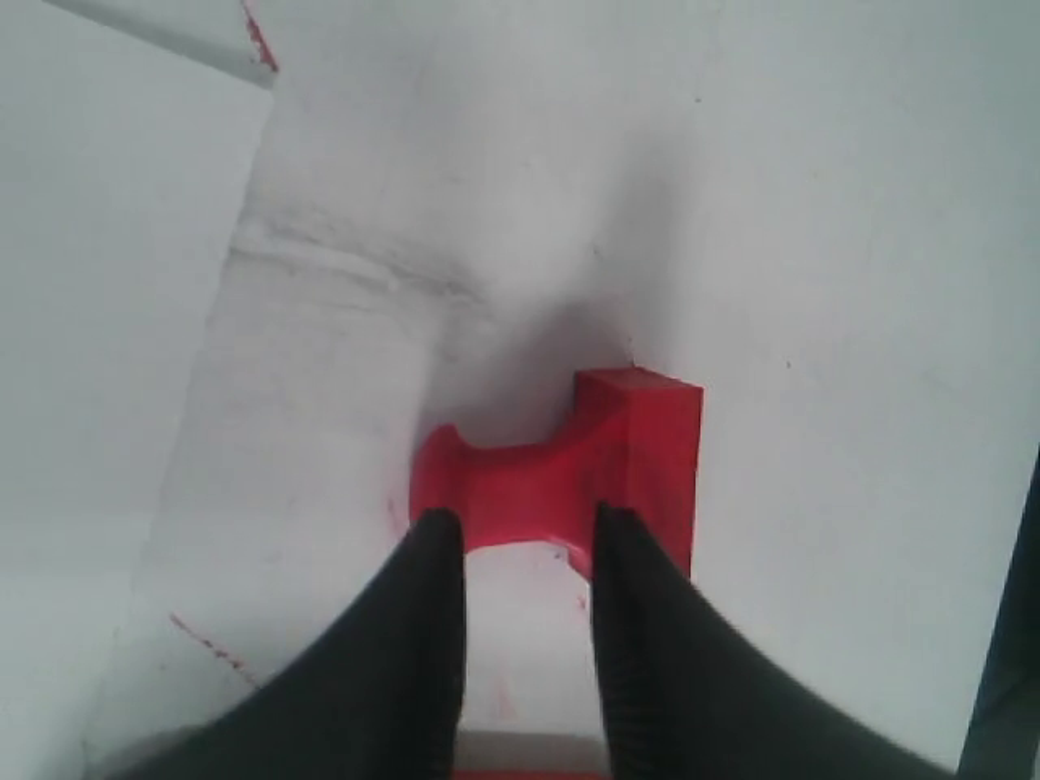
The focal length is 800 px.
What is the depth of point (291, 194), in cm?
12.7
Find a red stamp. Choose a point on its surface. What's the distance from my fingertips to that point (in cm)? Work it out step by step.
Where the fingertips would meet: at (528, 567), depth ≈ 12.0 cm
Red stamp: at (569, 467), depth ≈ 14.3 cm
Ahead = object depth - fingertip depth = 14.3 - 12.0 = 2.3 cm
Right of the fingertips ≈ 0.8 cm
Down from the fingertips ≈ -1.2 cm
Total distance = sqrt(ahead^2 + right^2 + down^2) = sqrt(2.3^2 + 0.8^2 + (-1.2)^2) = 2.7 cm
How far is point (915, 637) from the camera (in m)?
0.239
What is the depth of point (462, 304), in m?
0.146
